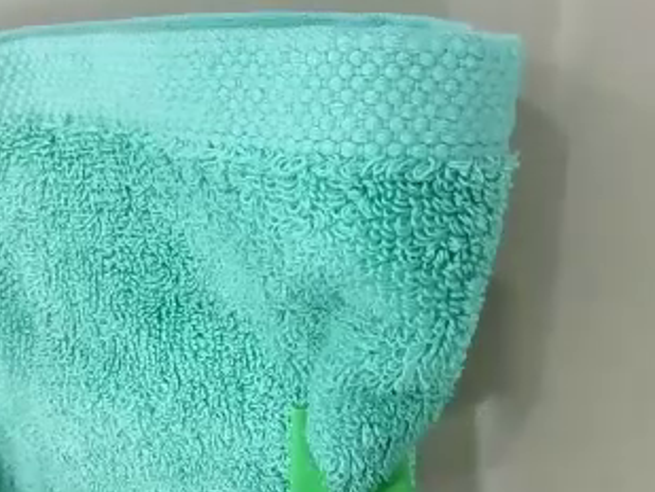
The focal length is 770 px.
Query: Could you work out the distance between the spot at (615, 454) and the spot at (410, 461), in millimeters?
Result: That's roughly 56 mm.
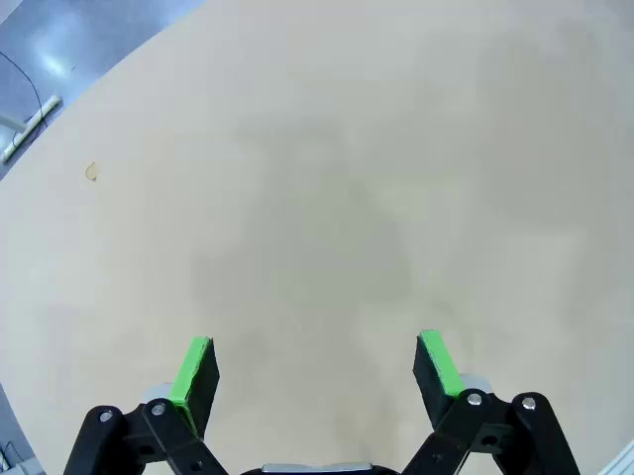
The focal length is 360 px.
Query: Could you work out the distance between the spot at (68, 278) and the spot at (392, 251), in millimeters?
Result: That's roughly 286 mm.
